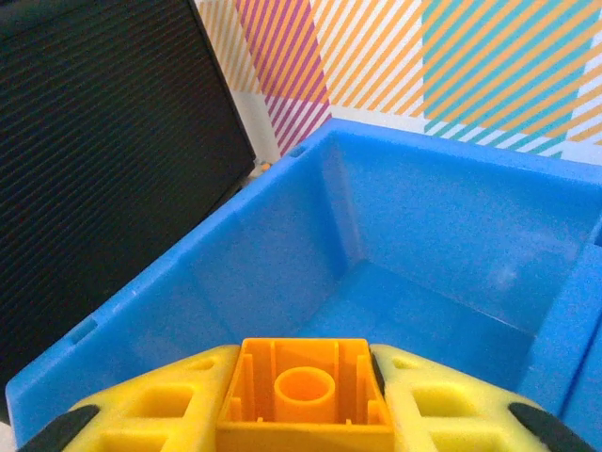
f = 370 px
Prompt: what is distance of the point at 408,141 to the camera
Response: 0.185 m

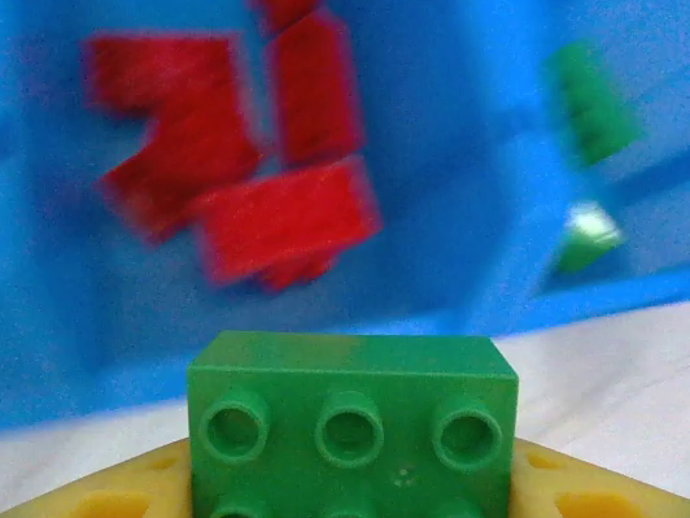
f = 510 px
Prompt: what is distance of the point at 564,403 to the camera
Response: 0.266 m

